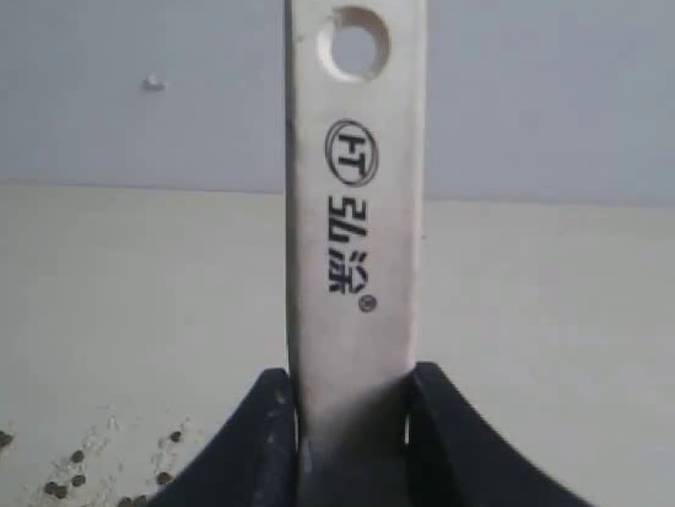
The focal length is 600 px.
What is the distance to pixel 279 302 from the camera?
515 mm

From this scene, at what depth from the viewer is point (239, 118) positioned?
603 millimetres

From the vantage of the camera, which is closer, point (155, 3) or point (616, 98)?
point (616, 98)

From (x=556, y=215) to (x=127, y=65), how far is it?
438mm

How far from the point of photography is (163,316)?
20.55 inches

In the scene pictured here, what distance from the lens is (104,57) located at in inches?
23.69

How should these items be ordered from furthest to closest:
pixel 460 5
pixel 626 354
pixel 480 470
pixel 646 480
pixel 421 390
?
1. pixel 460 5
2. pixel 626 354
3. pixel 646 480
4. pixel 421 390
5. pixel 480 470

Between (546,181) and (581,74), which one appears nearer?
(581,74)

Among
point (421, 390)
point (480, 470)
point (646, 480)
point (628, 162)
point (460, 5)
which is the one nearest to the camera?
point (480, 470)

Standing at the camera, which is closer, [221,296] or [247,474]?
[247,474]

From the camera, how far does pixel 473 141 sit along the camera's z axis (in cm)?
55.1

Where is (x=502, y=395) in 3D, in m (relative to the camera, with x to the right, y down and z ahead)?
(0.111, 0.095, 0.408)

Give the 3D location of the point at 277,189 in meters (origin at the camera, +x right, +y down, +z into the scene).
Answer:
(-0.064, -0.069, 0.647)

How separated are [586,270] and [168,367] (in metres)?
0.341

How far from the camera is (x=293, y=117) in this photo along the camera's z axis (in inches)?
4.03

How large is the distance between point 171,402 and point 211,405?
0.032 metres

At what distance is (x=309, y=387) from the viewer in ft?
0.357

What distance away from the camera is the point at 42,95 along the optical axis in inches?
25.74

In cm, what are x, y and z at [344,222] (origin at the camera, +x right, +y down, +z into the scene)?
(0.1, -0.5, 10.4)

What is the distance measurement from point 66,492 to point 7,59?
0.462m

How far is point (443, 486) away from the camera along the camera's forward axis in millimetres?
87

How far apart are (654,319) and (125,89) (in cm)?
52.6

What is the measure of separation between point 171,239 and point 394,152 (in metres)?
0.540
